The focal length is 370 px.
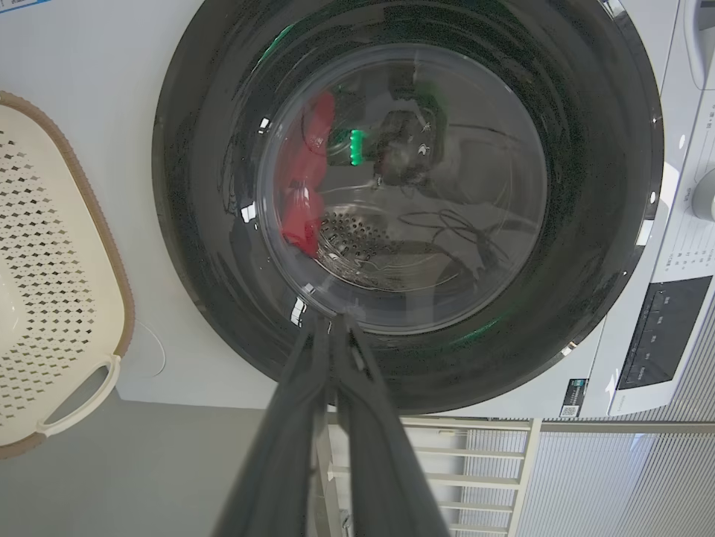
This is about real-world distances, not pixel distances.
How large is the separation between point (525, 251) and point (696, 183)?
156 mm

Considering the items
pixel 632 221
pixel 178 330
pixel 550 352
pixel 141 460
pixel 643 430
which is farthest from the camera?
pixel 643 430

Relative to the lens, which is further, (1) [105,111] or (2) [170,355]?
(2) [170,355]

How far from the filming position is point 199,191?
32.5 centimetres

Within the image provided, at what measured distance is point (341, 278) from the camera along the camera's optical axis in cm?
42.9

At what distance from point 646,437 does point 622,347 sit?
1.375 metres

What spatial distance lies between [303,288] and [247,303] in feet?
0.226

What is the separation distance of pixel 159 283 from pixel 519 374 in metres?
0.416

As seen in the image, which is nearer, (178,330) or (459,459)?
(178,330)

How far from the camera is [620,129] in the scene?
0.883 ft

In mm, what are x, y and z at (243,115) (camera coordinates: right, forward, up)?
(-99, 308, 133)

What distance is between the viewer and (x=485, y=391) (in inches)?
15.54

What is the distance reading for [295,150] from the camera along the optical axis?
37.3 centimetres

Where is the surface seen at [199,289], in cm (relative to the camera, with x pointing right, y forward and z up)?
(-16.2, 36.5, -2.2)

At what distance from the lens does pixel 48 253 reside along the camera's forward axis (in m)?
0.382

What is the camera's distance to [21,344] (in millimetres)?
386

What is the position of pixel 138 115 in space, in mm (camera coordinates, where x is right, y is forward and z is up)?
(-215, 340, 150)

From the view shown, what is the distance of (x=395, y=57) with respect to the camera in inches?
12.29

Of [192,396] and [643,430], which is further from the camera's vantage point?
[643,430]

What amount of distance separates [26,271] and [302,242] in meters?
0.316

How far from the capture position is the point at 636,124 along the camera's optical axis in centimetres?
26.4

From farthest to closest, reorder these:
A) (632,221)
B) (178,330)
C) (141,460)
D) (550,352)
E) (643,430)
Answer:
(643,430)
(141,460)
(178,330)
(550,352)
(632,221)

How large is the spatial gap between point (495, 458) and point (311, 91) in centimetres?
145.5
